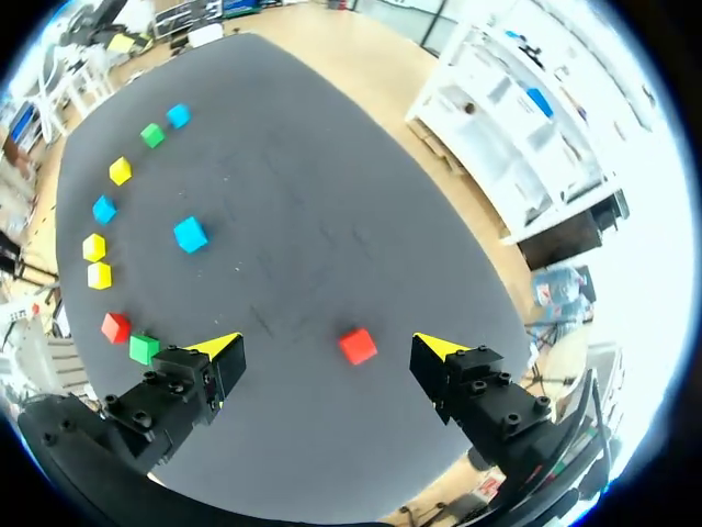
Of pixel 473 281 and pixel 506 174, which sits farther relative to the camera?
pixel 506 174

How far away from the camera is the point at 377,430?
24.1 centimetres

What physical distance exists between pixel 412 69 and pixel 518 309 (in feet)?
7.70

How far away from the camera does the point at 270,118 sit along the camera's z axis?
1.117 ft

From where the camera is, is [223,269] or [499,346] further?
[499,346]

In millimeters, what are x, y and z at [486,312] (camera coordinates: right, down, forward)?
(245, 92, 314)

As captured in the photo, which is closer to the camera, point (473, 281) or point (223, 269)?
point (223, 269)

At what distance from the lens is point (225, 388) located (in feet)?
0.25

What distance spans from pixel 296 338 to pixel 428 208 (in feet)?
0.89

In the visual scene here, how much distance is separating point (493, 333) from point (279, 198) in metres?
0.40

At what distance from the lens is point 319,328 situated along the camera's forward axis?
26.8 centimetres

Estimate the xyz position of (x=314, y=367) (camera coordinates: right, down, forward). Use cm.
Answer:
(-2.6, 13.3, 25.4)

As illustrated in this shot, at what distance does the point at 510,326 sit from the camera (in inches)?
12.46

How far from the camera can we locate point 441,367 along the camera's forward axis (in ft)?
0.25

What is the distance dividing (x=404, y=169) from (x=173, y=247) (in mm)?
369

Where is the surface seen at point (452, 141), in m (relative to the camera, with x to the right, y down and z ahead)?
(0.754, -0.746, 1.236)

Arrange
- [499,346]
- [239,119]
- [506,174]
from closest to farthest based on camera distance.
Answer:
1. [499,346]
2. [239,119]
3. [506,174]

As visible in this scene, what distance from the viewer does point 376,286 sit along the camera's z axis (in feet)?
0.97

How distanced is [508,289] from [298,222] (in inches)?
58.88

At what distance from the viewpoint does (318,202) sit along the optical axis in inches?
12.25

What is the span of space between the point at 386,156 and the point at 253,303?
30.3 centimetres

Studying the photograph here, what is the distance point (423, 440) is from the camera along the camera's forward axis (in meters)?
0.24

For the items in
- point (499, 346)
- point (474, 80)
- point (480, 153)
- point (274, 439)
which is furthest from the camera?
point (480, 153)
